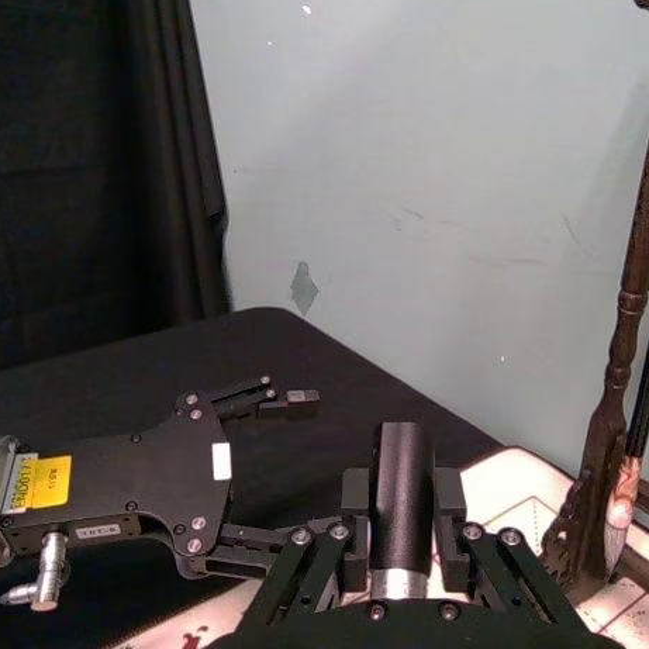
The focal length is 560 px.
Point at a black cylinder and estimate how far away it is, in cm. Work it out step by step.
Pixel: (401, 494)
Opposite edges: (399, 570), (404, 423)
Apparent size = √((404 - 399)² + (570 - 423)²) = 147 px
Physical size ≈ 4.1 cm
Distance from the camera = focal length × physical size / apparent size = 560 × 4.1 / 147 = 15.6 cm
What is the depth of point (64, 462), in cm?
24.8
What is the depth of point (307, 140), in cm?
63.3
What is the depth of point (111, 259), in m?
0.85
